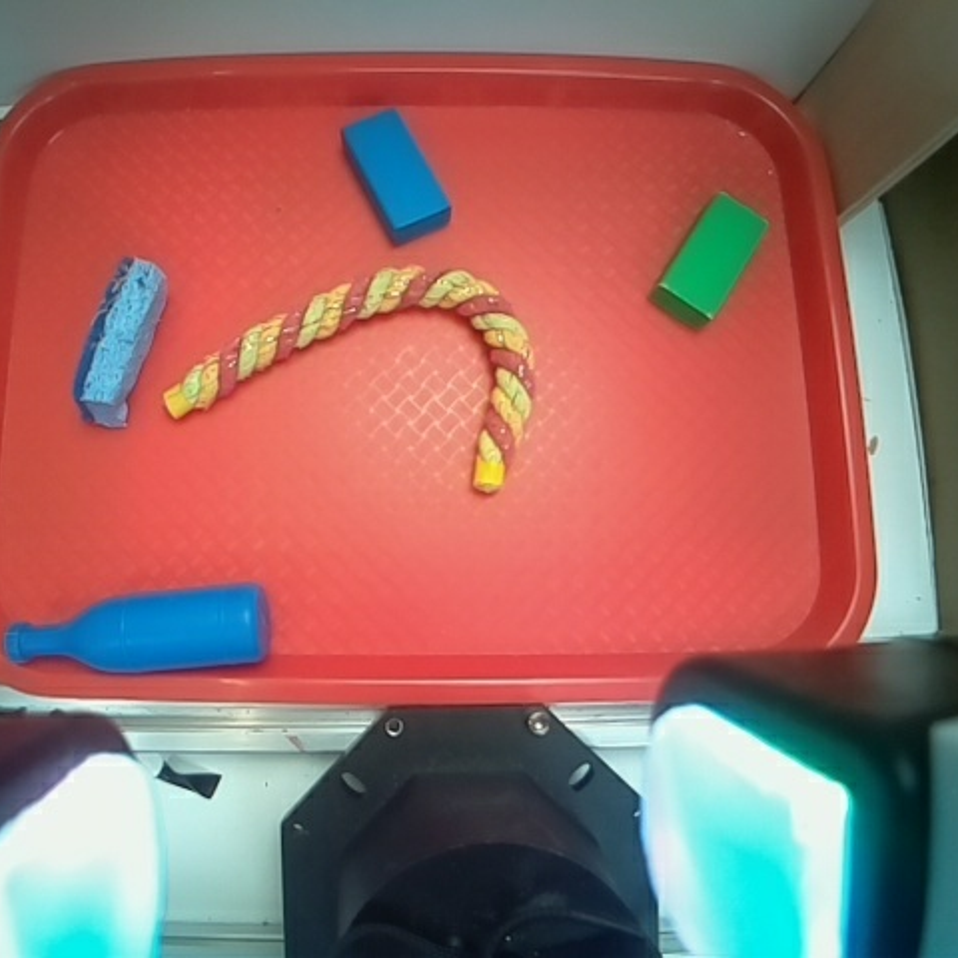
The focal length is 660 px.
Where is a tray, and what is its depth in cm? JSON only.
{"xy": [404, 639], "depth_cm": 28.1}
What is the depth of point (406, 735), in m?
0.26
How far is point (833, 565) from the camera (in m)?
0.28
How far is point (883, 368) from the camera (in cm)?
30.5
